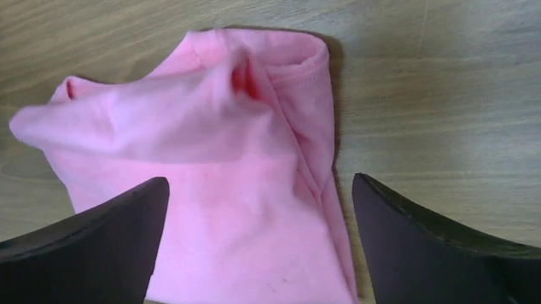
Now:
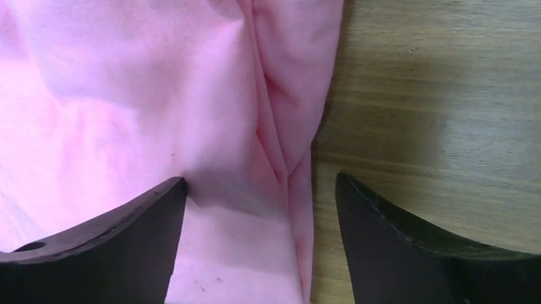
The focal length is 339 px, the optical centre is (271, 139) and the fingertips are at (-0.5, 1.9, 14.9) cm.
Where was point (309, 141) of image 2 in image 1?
[329, 166]
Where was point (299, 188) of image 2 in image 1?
[329, 201]
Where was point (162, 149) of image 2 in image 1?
[235, 190]
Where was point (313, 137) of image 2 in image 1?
[332, 163]
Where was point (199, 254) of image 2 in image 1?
[268, 261]
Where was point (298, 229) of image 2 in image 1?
[335, 234]
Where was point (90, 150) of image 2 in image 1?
[187, 195]
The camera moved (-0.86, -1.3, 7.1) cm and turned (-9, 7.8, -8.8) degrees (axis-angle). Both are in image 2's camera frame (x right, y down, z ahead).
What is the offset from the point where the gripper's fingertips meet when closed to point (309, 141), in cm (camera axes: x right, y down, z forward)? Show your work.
In image 1: (329, 166)
Lens distortion: small
Without the rotation = (329, 166) rotated by (9, -7.8, 8.8) degrees = (282, 118)
Shift in x = 282 - 309 = -27 px
Pixels from centre = 282 - 271 = 11 px
Depth = (focal length * move right - pixels from centre * move ahead) / shift = (339 * (-0.86) - 11 * 7.1) / (-27) = (-291.54 - 78.1) / (-27) = -369.64 / (-27) = 13.7 cm
Right of the camera = (x - centre x) * depth / focal length = (309 - 271) * 13.7 / 339 = 1.5 cm
Down from the camera = (y - centre y) * depth / focal length = (141 - 139) * 13.7 / 339 = 0.1 cm
From the fingertips = (right, down, depth) - fingertips = (1.5, 0.1, 13.7) - (-0.5, 1.9, 14.9) = (2.0, -1.8, -1.2) cm
Would the fingertips close on that exact spot? no
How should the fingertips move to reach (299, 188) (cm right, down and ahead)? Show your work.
In image 1: (329, 201)
Lens distortion: small
Without the rotation = (329, 201) rotated by (9, -7.8, 8.8) degrees = (276, 151)
Shift in y = 151 - 188 = -37 px
Pixels from centre = 151 - 139 = 12 px
Depth = (focal length * move down - pixels from centre * move ahead) / shift = (339 * (-1.3) - 12 * 7.1) / (-37) = (-440.7 - 85.2) / (-37) = -525.9 / (-37) = 14.2 cm
Right of the camera = (x - centre x) * depth / focal length = (299 - 271) * 14.2 / 339 = 1.2 cm
Down from the camera = (y - centre y) * depth / focal length = (188 - 139) * 14.2 / 339 = 2.1 cm
From the fingertips = (right, down, depth) - fingertips = (1.2, 2.1, 14.2) - (-0.5, 1.9, 14.9) = (1.7, 0.2, -0.7) cm
Would the fingertips close on that exact spot? yes
